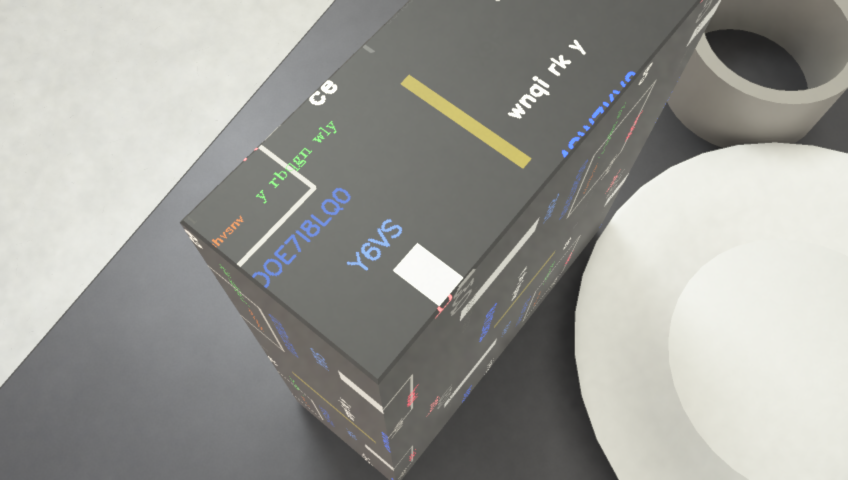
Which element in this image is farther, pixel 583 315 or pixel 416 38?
pixel 583 315

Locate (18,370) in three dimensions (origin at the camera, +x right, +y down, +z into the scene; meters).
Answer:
(-0.194, 0.062, 0.373)

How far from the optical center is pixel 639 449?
13.66 inches

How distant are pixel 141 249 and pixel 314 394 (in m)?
0.164

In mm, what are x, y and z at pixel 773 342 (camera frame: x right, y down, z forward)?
(170, 50, 379)

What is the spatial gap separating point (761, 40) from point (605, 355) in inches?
8.80

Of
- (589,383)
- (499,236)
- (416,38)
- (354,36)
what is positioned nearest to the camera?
(499,236)

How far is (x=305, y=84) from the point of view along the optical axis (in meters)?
0.439

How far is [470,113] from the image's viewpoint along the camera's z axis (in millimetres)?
194

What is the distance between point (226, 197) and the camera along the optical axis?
0.184 m

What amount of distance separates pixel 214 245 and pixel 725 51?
1.210ft

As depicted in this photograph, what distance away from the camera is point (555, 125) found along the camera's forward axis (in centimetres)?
19.3

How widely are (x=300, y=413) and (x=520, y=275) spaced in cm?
16.0

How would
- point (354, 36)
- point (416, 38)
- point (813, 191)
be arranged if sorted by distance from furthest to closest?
point (354, 36) > point (813, 191) > point (416, 38)

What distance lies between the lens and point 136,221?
117.6 centimetres

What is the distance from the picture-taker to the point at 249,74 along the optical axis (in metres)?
1.284

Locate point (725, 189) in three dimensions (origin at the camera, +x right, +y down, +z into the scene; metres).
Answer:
(0.155, -0.026, 0.401)

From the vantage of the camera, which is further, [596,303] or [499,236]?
[596,303]

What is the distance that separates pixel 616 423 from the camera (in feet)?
1.148

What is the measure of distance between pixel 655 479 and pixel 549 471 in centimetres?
4.7

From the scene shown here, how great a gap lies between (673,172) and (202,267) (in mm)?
244

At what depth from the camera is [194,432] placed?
0.362 m

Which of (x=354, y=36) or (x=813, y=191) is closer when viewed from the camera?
(x=813, y=191)
